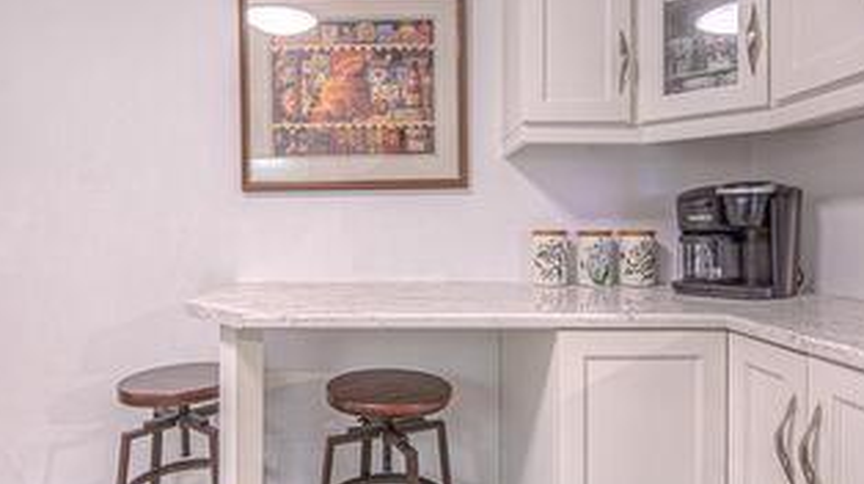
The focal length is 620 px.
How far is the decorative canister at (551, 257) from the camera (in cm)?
204.7
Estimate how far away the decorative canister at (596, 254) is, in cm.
203.7
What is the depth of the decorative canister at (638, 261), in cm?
202.1
